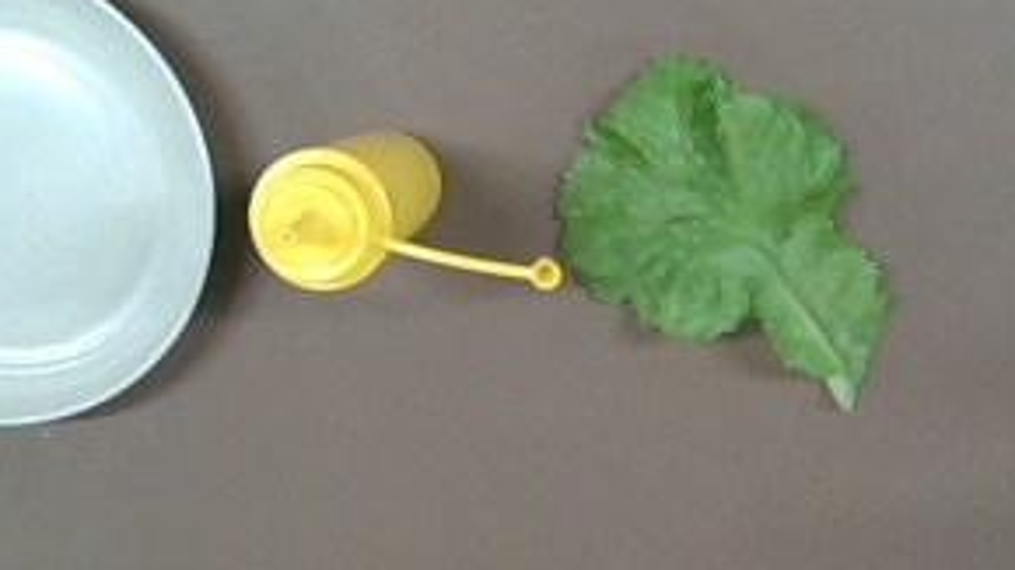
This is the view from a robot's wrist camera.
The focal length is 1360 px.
**If I add a logo on one half, which half makes it overlap the leaf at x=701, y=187, right or left?**
Right.

**If you swept your gaze across the photo from one side edge to the other, which edge, right or left, should you start from to reach the leaf as early as possible?**
Right.

